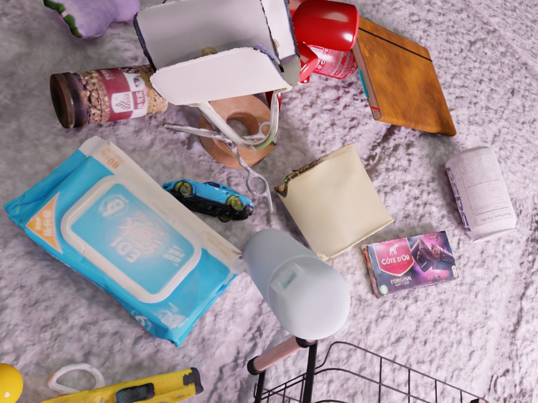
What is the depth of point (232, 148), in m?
0.594
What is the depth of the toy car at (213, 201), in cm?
57.9
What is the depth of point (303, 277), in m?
0.478
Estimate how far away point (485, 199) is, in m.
0.764
